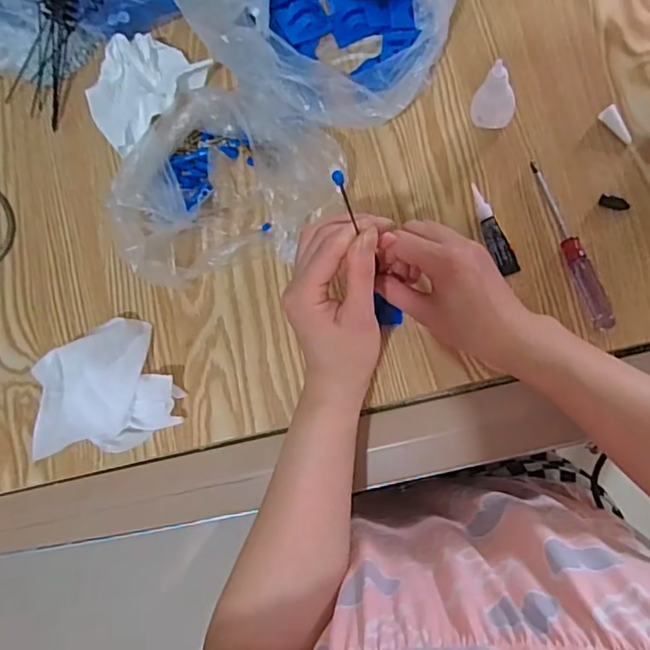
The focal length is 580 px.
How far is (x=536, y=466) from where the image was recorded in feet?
2.019

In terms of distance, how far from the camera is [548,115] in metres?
0.500

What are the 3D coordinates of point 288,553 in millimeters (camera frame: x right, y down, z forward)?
(-23, 149, 376)

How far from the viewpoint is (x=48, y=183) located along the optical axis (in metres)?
0.575

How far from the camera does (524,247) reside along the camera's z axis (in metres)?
0.481

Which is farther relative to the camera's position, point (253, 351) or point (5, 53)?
point (5, 53)

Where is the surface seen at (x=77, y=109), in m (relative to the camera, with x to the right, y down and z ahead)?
(-0.234, -0.204, 0.585)

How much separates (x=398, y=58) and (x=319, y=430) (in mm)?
328

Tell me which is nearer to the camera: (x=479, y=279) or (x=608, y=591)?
(x=608, y=591)

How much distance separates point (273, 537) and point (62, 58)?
0.487 meters

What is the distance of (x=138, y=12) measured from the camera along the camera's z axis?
56.9 centimetres

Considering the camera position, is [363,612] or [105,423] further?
[105,423]

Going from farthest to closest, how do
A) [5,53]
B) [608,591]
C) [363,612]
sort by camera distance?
[5,53] → [363,612] → [608,591]

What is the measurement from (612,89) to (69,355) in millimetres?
512

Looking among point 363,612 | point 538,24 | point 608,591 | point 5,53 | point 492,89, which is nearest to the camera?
point 608,591

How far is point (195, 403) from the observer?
1.666 ft

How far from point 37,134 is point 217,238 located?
213mm

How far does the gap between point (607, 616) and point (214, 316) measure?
1.222ft

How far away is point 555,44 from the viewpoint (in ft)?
1.672

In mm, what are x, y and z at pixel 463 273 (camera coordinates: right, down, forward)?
(92, -34, 380)

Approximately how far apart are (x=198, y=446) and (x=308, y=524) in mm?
162

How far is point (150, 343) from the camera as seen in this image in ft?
1.708

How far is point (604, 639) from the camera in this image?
269mm
